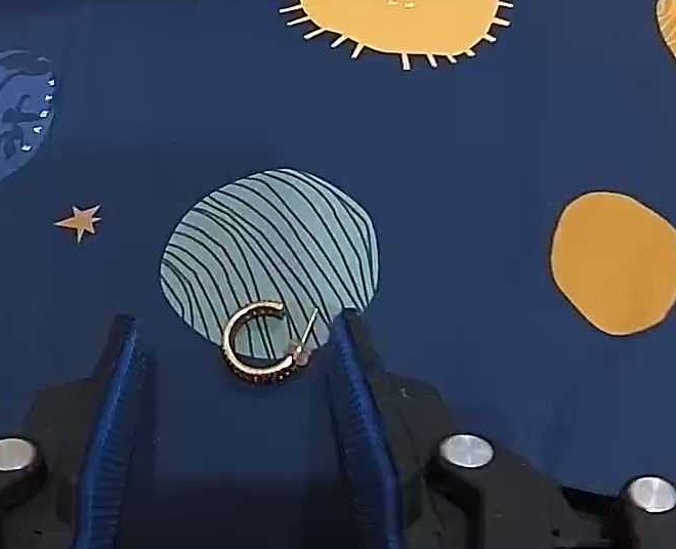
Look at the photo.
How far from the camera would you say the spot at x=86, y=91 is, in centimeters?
about 16.6 centimeters
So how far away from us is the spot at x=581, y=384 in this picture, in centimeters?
about 12.4 centimeters
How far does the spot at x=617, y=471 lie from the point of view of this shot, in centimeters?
about 11.5 centimeters
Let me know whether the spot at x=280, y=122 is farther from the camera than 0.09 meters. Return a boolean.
true
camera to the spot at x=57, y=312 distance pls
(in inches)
about 5.4 inches
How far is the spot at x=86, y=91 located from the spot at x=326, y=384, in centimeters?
about 10.9 centimeters
